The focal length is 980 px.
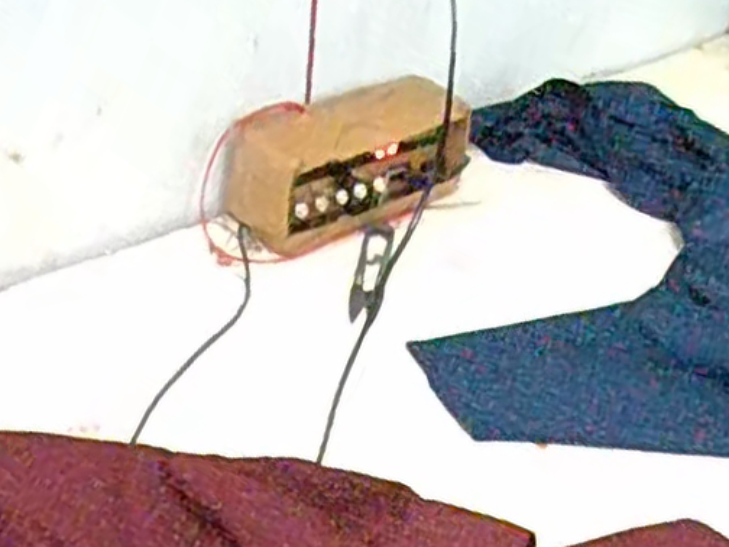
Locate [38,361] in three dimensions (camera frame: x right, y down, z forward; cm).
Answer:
(-19.7, 5.3, 59.2)

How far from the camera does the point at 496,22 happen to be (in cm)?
86.6

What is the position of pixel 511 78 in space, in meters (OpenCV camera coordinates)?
(0.136, -0.181, 0.907)

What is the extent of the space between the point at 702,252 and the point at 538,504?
0.928 ft

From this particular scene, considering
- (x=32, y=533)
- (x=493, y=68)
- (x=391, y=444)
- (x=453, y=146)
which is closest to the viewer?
(x=32, y=533)

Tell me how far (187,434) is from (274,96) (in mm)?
279

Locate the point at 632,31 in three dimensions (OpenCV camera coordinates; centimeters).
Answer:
(27.5, -24.8, 99.9)

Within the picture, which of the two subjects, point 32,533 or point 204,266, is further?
point 204,266

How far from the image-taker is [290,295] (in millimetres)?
663

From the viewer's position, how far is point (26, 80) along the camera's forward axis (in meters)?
0.606

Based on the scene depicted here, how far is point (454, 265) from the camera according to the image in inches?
28.03

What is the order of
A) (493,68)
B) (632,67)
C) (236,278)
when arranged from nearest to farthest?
(236,278) < (493,68) < (632,67)

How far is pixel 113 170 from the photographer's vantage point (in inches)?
26.66

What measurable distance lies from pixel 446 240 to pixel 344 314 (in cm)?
11.8

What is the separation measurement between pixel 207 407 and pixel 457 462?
0.151 metres

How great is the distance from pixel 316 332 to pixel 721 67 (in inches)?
24.59

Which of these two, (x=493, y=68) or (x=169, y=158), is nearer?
(x=169, y=158)

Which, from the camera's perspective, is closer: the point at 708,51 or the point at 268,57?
the point at 268,57

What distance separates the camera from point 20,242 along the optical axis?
2.166 feet

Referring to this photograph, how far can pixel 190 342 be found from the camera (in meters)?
0.620

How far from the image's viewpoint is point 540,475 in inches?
21.64

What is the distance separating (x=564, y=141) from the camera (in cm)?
83.1

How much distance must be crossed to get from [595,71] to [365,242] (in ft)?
1.306
